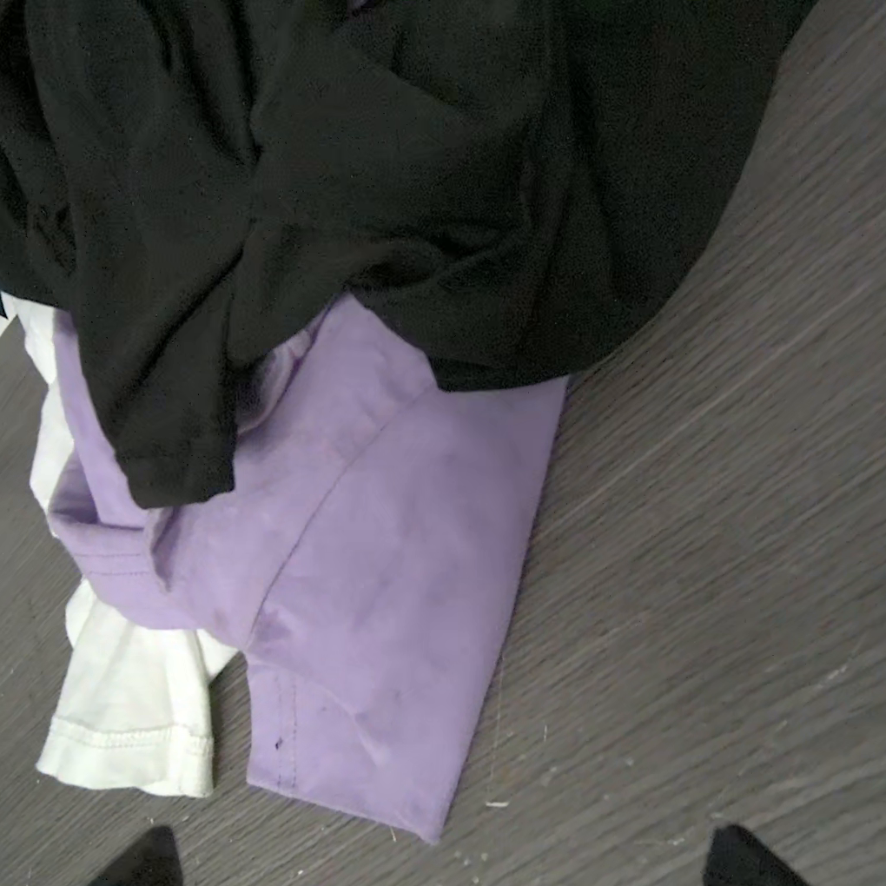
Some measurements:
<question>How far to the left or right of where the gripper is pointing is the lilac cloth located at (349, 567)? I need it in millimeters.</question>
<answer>left: 30</answer>
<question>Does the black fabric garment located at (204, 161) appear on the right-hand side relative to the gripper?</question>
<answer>no</answer>
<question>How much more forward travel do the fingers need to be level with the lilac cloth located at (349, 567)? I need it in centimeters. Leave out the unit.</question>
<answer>9.9</answer>
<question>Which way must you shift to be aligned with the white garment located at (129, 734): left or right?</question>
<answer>left</answer>
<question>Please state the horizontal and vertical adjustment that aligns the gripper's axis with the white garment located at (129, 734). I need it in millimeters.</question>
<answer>left: 120 / down: 82</answer>
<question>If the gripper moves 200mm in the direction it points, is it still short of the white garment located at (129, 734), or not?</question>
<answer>no</answer>
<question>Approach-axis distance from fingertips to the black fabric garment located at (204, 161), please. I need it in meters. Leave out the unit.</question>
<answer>0.120</answer>
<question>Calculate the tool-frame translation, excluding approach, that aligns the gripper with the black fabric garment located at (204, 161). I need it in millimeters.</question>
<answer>left: 64 / up: 98</answer>
